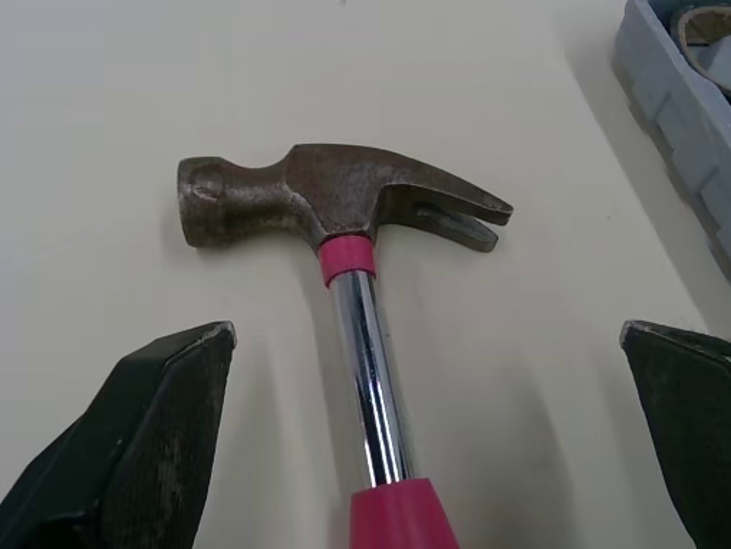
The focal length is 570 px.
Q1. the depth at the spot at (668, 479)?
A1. 3.3 in.

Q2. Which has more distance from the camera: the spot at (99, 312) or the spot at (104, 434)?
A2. The spot at (99, 312).

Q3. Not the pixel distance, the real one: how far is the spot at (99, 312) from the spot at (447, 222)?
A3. 3.3 in.

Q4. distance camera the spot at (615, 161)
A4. 6.0 in.

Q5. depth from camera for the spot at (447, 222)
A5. 5.4 in.

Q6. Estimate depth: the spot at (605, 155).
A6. 6.1 in.

